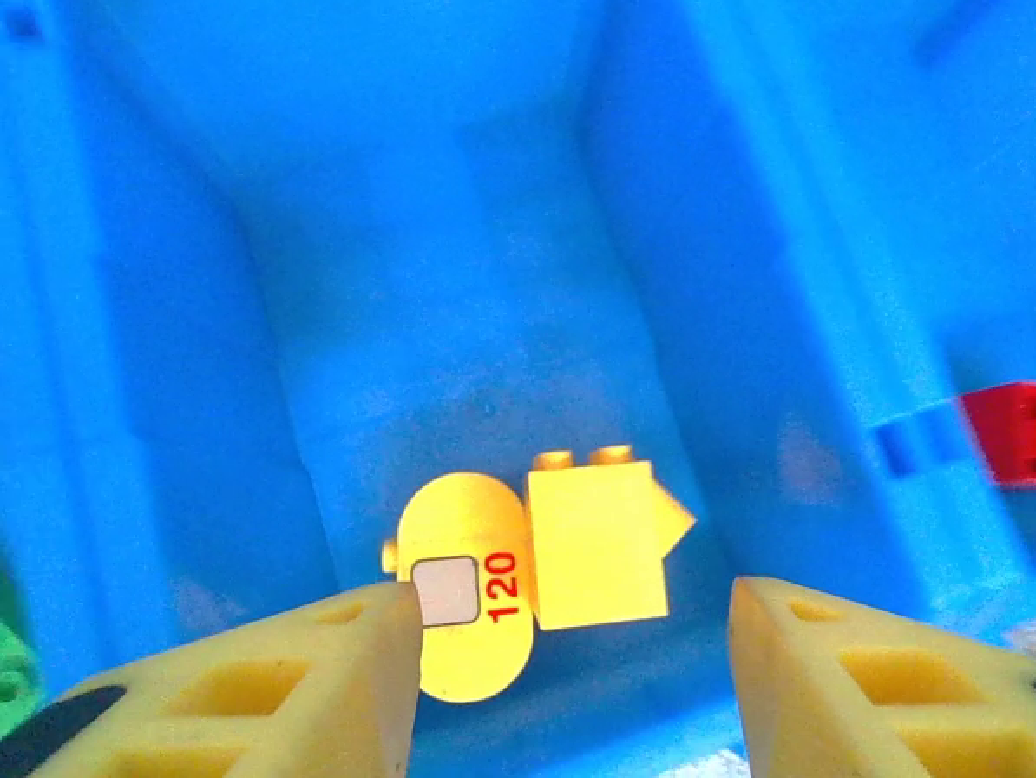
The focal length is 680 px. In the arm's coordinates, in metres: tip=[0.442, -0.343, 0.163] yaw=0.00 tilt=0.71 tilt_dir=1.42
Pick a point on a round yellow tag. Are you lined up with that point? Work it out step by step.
Round yellow tag: pixel (460, 613)
Going straight down, the gripper lands at: (534, 584)
Gap right in the picture ≈ -0.019 m
Gap up in the picture ≈ -0.009 m
Picture right, in the arm's axes = (cos(yaw), sin(yaw)) = (cos(0.00), sin(0.00)) = (1.000, 0.000)
Picture up, in the arm's axes = (-sin(yaw), cos(yaw)) = (0.000, 1.000)
Move = gap right · picture right + gap up · picture up = -0.019 · (1.000, 0.000) + (-0.009) · (0.000, 1.000) = (-0.019, -0.009) m
Target = tip + move = (0.442, -0.343) + (-0.019, -0.009) = (0.423, -0.352) m
Length of the move = √((-0.019)² + (-0.009)²) = 0.021 m
Lined up (within 0.02 m)? 0.021 ≥ 0.02, so no
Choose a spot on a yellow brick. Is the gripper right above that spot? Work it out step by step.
Yellow brick: pixel (596, 544)
Going straight down, the gripper lands at: (534, 584)
Gap right in the picture ≈ 0.015 m
Gap up in the picture ≈ 0.010 m
Picture right, in the arm's axes = (cos(yaw), sin(yaw)) = (cos(0.00), sin(0.00)) = (1.000, 0.000)
Picture up, in the arm's axes = (-sin(yaw), cos(yaw)) = (0.000, 1.000)
Move = gap right · picture right + gap up · picture up = 0.015 · (1.000, 0.000) + 0.010 · (0.000, 1.000) = (0.015, 0.010) m
Target = tip + move = (0.442, -0.343) + (0.015, 0.010) = (0.457, -0.333) m
Length of the move = √(0.015² + 0.010²) = 0.018 m
Lined up (within 0.02 m)? 0.018 < 0.02, so yes
